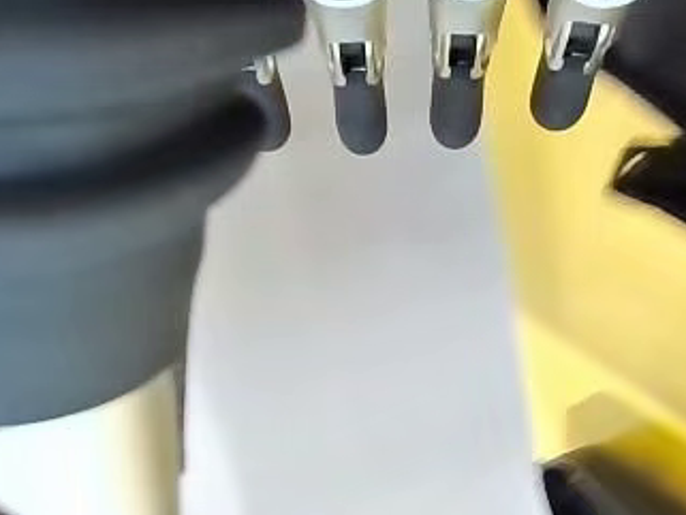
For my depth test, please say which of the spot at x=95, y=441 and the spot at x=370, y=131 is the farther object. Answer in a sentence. Of the spot at x=95, y=441 and the spot at x=370, y=131, the camera is farther from the spot at x=370, y=131.
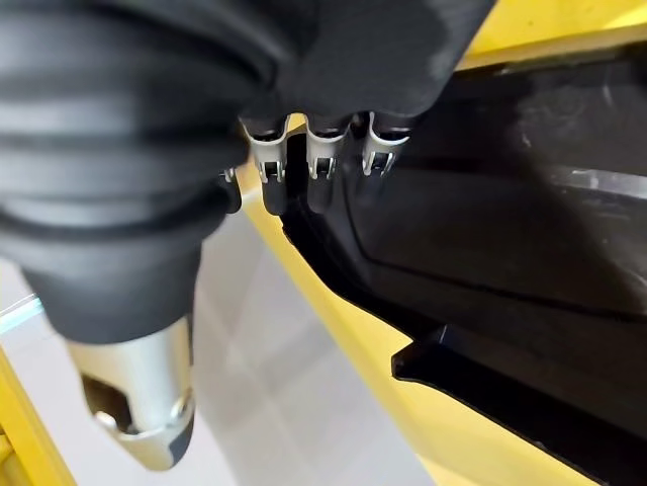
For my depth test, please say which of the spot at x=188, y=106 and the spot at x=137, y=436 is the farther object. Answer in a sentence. Of the spot at x=188, y=106 and the spot at x=137, y=436, the camera is farther from the spot at x=137, y=436.
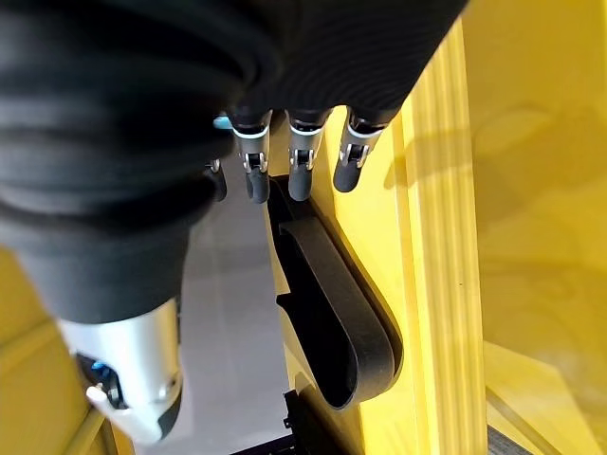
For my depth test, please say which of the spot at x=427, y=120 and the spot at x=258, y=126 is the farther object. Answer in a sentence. Of the spot at x=427, y=120 and the spot at x=258, y=126, the camera is farther from the spot at x=427, y=120.
